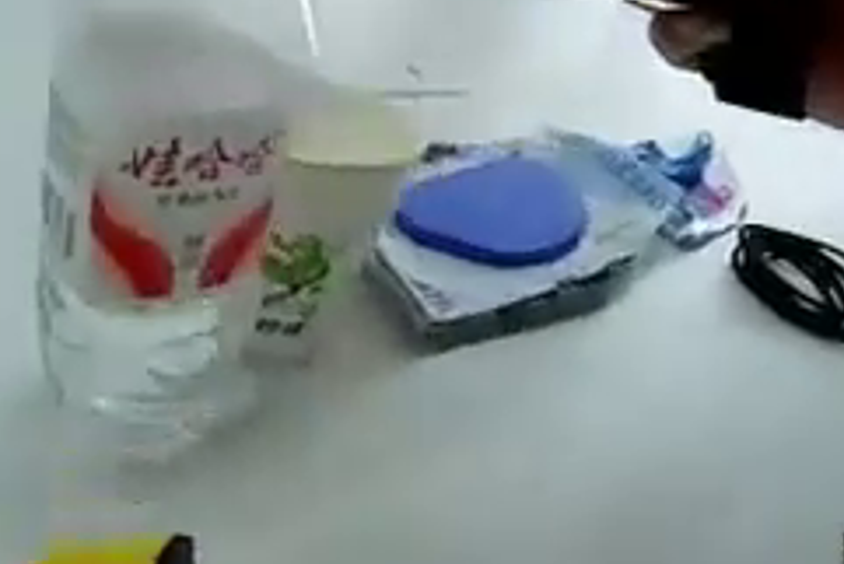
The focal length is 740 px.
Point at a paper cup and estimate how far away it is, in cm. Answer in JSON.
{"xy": [344, 155], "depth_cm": 20.5}
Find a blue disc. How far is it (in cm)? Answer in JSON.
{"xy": [509, 208], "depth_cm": 36.7}
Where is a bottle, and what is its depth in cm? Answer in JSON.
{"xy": [166, 110], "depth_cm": 12.9}
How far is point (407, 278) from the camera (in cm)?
28.7
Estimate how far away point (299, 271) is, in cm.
21.7
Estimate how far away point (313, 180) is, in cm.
19.9
